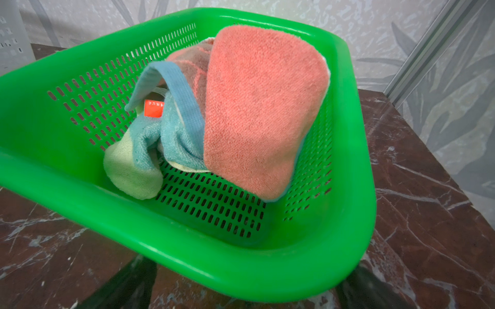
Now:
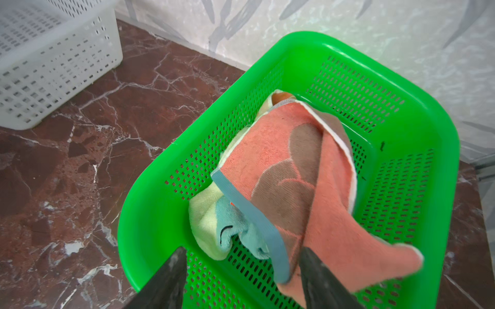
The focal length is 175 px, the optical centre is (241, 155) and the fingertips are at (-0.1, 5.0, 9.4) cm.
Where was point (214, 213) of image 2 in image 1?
[128, 136]
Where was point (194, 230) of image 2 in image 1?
[107, 167]
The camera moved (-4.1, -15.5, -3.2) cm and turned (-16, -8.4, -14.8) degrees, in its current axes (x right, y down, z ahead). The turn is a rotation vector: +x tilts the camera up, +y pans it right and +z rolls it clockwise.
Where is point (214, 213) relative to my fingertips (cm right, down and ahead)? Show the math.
Same point in image 1: (128, 136)
Lens distortion: small
Corrected for the turn = (128, 136) rotated by (16, 8.4, 14.8) degrees = (168, 61)
Parallax in y = 61 - 213 = -152 px
Pixels from centre = 61 - 155 = -94 px
Depth = (focal length · move down - pixels from centre · move ahead) / parallax = (175 · (-15.5) - (-94) · (-3.2)) / (-152) = (-2712.5 - 300.8) / (-152) = -3013.3 / (-152) = 19.8 cm
Right of the camera ≈ -3.0 cm
Down from the camera ≈ 6.2 cm
Offset = (right, down, depth) - fingertips = (-3.0, 6.2, 19.8) - (-0.1, 5.0, 9.4) = (-2.9, 1.2, 10.4) cm
If I closed now, would that point be between the fingertips? no
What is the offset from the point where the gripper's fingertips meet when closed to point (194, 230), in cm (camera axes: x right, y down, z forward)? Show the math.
Same point in image 1: (107, 167)
Lens distortion: small
Corrected for the turn = (107, 167) rotated by (16, 8.4, 14.8) degrees = (146, 89)
Parallax in y = 89 - 230 = -141 px
Pixels from centre = 89 - 155 = -66 px
Depth = (focal length · move down - pixels from centre · move ahead) / parallax = (175 · (-15.5) - (-66) · (-3.2)) / (-141) = (-2712.5 - 211.2) / (-141) = -2923.7 / (-141) = 20.7 cm
Right of the camera ≈ -5.5 cm
Down from the camera ≈ 8.3 cm
Offset = (right, down, depth) - fingertips = (-5.5, 8.3, 20.7) - (-0.1, 5.0, 9.4) = (-5.4, 3.3, 11.3) cm
If I closed now, would that point be between the fingertips? no
